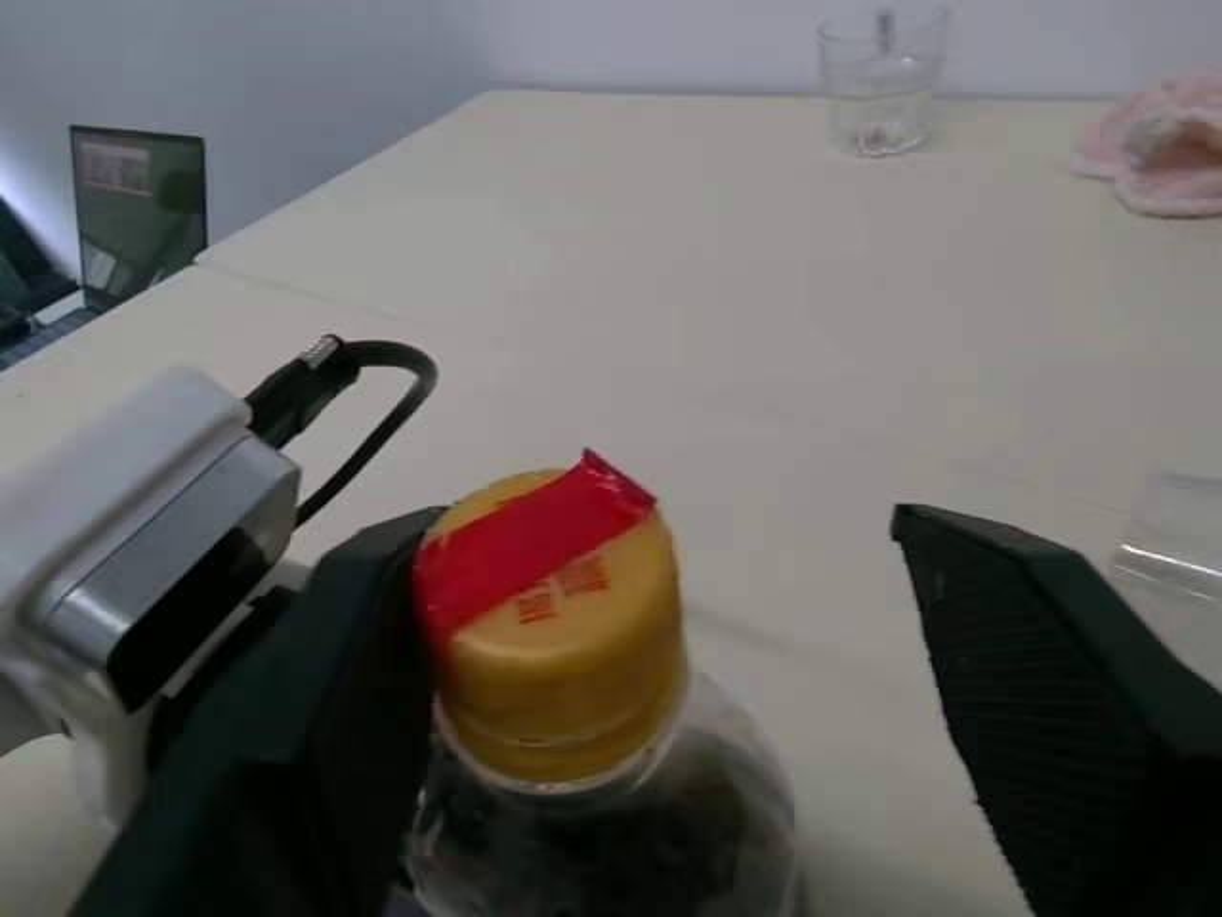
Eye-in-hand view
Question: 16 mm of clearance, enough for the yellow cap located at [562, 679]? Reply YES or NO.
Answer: NO.

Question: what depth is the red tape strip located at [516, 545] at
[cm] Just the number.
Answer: 8.0

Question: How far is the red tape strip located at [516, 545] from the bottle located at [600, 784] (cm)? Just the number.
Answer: 3.0

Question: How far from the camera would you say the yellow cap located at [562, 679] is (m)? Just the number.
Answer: 0.074

